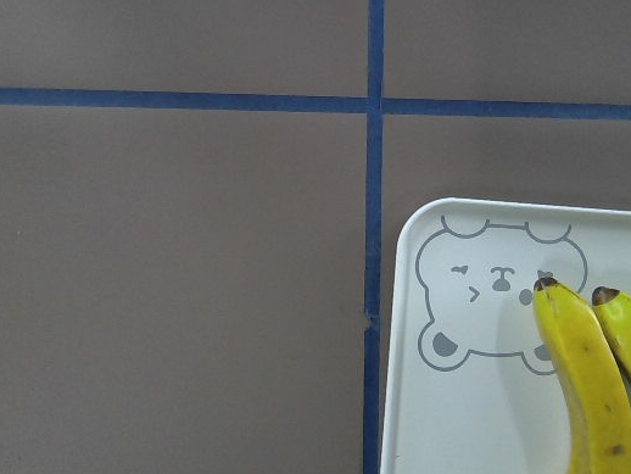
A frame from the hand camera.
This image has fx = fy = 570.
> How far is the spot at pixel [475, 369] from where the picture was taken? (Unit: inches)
It's roughly 14.3 in from the lens.
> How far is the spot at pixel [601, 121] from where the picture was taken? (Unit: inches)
It's roughly 14.2 in from the lens.
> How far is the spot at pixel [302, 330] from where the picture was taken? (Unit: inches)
It's roughly 14.1 in from the lens.
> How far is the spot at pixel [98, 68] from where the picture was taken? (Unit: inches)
It's roughly 13.5 in from the lens.
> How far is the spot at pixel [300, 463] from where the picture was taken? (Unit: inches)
It's roughly 14.3 in from the lens.
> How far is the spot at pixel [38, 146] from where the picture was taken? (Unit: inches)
It's roughly 13.6 in from the lens.
